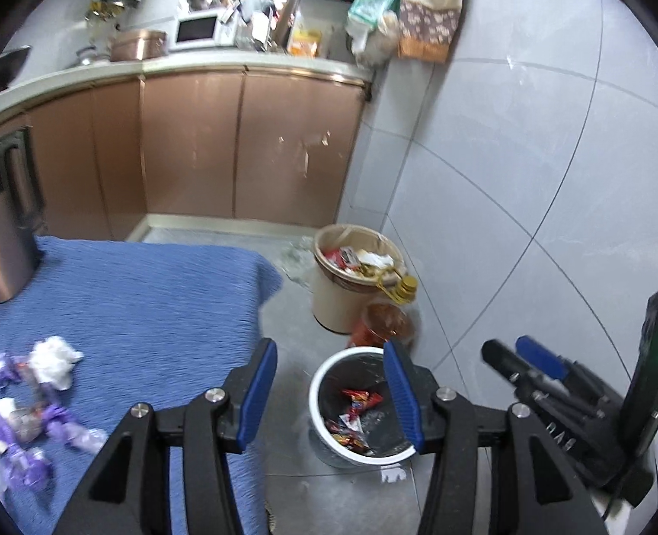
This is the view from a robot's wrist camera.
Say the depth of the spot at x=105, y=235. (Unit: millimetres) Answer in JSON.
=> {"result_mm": 717}
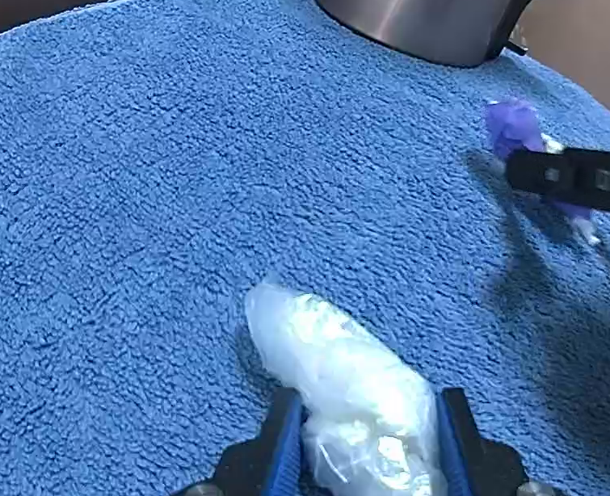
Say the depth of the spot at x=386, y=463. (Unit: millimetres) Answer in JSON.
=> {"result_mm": 100}
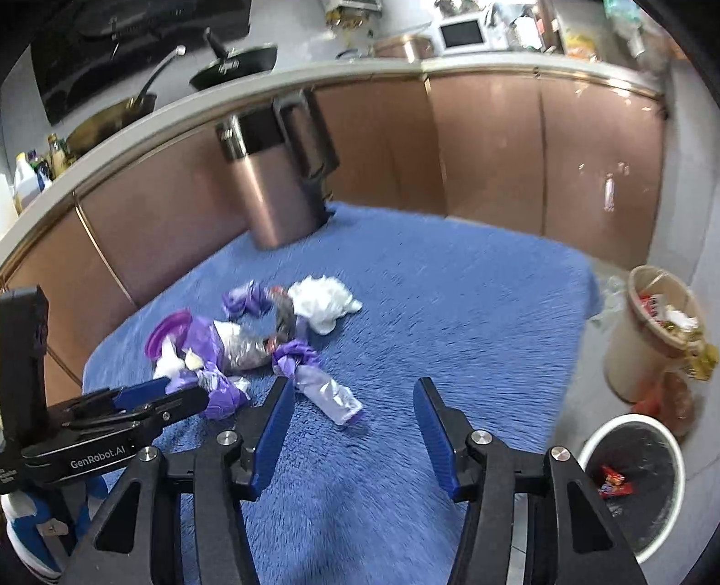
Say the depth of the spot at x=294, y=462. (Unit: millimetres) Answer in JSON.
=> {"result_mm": 162}
